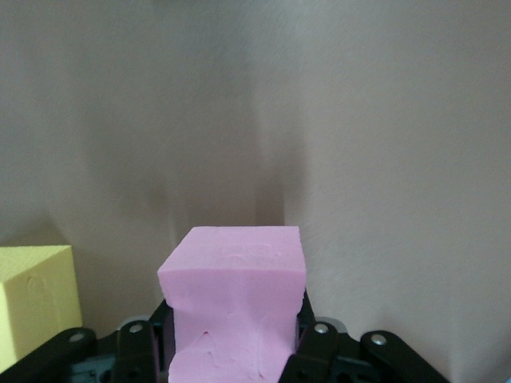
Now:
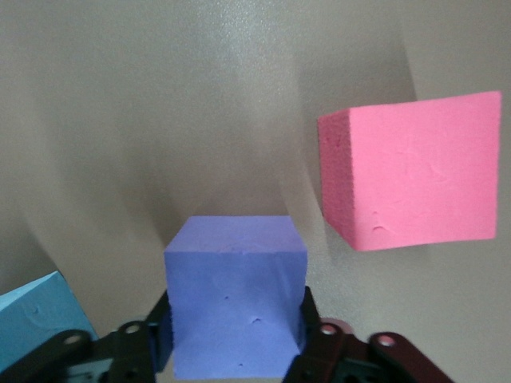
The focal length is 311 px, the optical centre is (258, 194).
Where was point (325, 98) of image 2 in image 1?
out of view
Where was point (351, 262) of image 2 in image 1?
out of view
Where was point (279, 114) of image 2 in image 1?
out of view
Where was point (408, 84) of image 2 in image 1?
out of view
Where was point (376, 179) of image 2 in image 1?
out of view
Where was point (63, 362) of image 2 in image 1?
on the gripper
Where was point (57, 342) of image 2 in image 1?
on the gripper
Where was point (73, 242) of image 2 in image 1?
out of view
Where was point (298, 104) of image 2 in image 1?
out of view
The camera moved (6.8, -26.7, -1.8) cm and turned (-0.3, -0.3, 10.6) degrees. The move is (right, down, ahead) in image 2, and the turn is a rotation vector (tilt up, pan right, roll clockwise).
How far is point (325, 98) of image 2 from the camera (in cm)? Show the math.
Match in image 1: out of view, so can't triangulate
Depth by eye: about 17.5 cm
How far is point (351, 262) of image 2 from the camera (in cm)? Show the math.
Match in image 1: out of view, so can't triangulate
Depth by eye: about 19.2 cm
